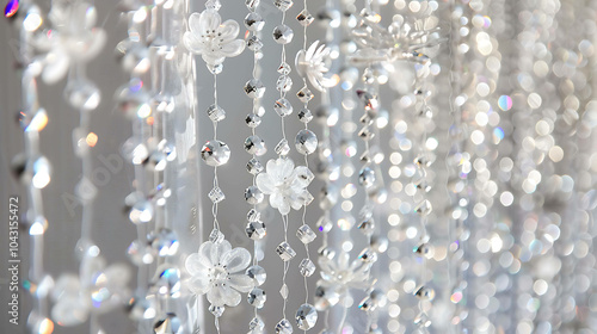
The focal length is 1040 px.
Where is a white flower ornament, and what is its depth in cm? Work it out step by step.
Pixel: (219, 272)
Endpoints: (198, 252), (239, 294)
Size in the image = √((239 - 198)² + (294 - 252)²) = 59 px
Physical size ≈ 3.7 cm
Depth = focal length × physical size / size in the image = 1040 × 3.7 / 59 = 65.2 cm
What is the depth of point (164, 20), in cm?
65.3
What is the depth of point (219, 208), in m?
0.723
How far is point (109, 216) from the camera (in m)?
0.647
